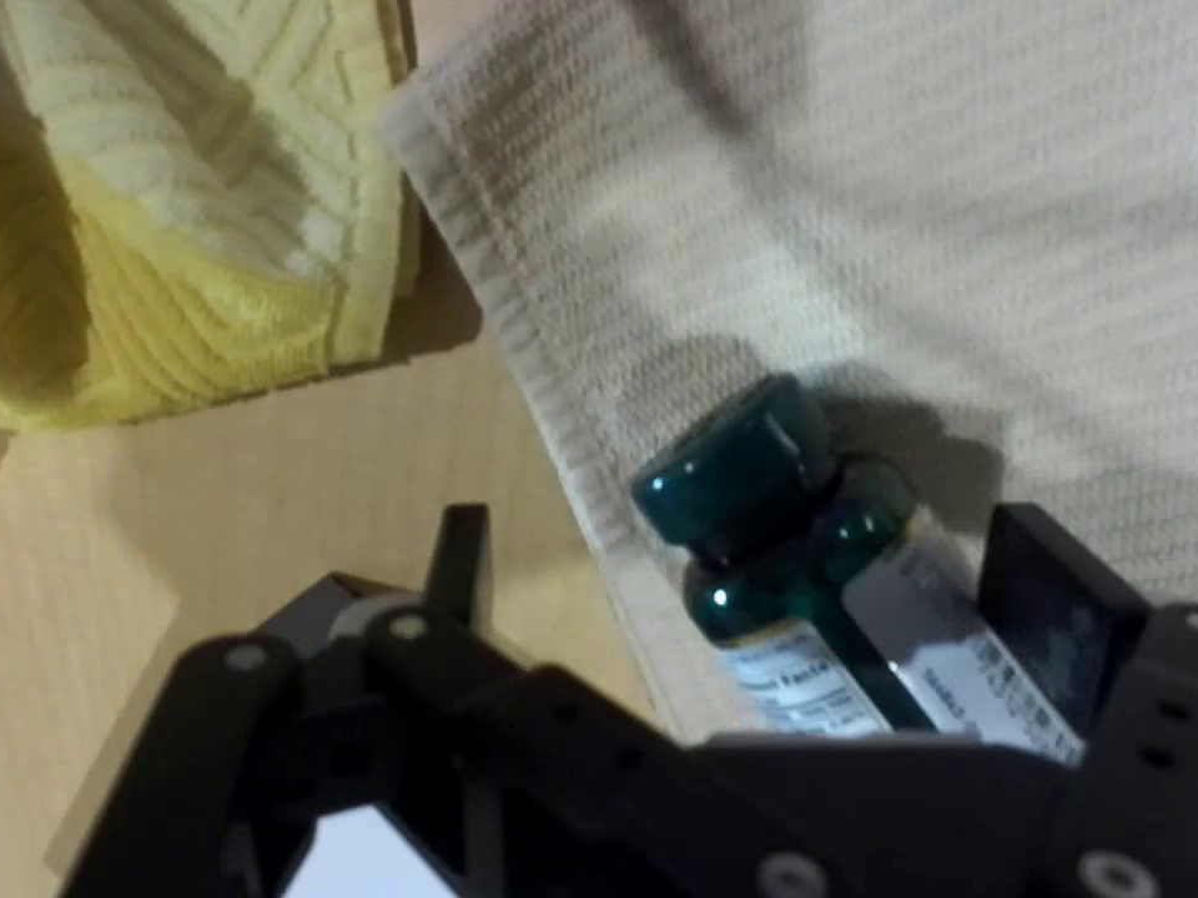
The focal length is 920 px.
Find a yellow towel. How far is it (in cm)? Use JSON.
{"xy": [86, 207], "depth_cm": 20.1}
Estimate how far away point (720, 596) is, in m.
0.17
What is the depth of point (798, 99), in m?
0.18
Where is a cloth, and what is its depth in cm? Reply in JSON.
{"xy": [985, 210], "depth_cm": 17.5}
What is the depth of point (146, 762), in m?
0.09
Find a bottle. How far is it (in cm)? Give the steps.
Position in the image: (835, 615)
Opposite edges: (746, 690), (951, 542)
Apparent span = √((951 − 746)² + (690 − 542)²) = 253 px
Physical span ≈ 4.7 cm
Depth = focal length × physical span ÷ apparent span = 920 × 4.7 ÷ 253 = 17.1 cm
